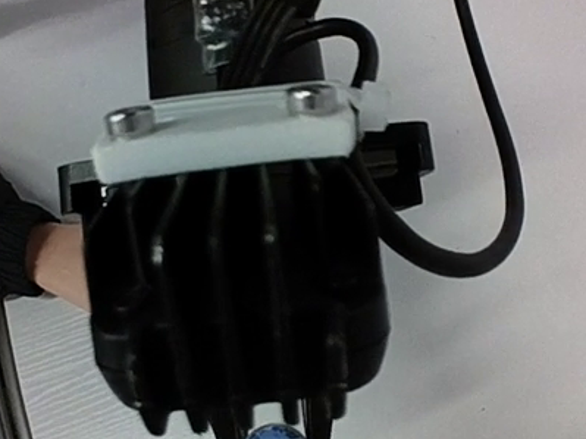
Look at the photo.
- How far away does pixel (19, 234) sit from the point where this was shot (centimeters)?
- roughly 31.8 cm
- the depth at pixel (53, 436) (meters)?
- roughly 0.313 m
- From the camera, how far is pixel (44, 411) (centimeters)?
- roughly 32.1 cm
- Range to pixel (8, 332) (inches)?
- roughly 13.7 in
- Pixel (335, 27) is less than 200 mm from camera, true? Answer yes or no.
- yes
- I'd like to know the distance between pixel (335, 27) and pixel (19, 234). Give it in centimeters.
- roughly 28.6 cm
